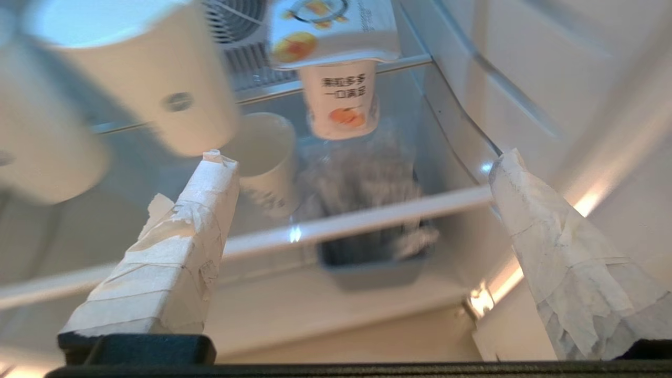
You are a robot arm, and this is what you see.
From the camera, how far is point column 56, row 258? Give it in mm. About 251 mm.
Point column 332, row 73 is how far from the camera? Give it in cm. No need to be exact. About 17 cm.
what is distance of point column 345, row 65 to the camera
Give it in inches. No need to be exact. About 7 in.
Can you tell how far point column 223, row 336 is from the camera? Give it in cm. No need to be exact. About 31 cm.
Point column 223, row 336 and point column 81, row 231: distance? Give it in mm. About 150 mm.
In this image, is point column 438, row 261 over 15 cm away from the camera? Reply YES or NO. YES.
